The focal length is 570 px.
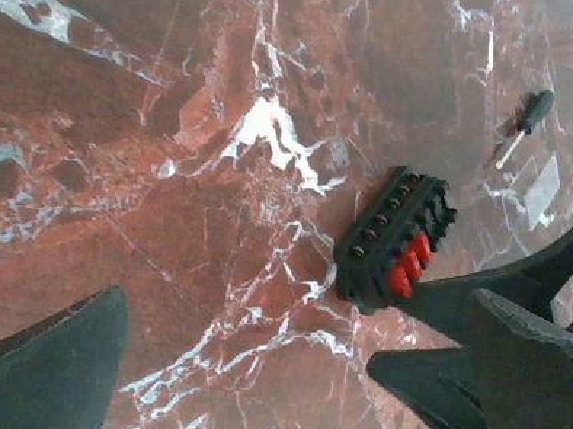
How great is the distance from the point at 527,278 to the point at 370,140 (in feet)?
0.406

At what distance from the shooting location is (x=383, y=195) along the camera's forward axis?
0.353m

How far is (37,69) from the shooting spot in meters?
0.203

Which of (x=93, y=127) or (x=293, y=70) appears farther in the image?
(x=293, y=70)

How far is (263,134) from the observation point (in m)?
0.288

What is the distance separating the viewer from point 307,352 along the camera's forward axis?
0.315 meters

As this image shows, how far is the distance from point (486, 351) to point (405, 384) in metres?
0.141

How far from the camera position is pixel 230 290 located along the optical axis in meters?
0.272

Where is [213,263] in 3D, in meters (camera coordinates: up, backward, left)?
(-0.023, -0.264, 0.034)

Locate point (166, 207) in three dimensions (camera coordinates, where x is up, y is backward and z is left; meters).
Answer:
(0.003, -0.245, 0.051)

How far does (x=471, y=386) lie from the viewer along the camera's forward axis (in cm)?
25.3

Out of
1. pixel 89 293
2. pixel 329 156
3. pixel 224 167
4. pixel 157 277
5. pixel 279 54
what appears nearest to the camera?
pixel 89 293

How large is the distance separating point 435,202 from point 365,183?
1.86 inches

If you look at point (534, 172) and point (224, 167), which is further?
point (534, 172)

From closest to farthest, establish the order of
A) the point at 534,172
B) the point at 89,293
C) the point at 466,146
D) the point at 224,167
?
the point at 89,293 < the point at 224,167 < the point at 466,146 < the point at 534,172

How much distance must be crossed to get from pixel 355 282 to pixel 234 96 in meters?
0.126

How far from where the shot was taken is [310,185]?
314 millimetres

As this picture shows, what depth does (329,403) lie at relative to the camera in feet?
1.081

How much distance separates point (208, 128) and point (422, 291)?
164mm

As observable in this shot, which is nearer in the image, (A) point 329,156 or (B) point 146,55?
(B) point 146,55

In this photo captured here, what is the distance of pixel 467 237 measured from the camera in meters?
0.460

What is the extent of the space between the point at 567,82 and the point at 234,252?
539 millimetres

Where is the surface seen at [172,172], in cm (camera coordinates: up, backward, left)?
(1.8, -24.7, 4.9)
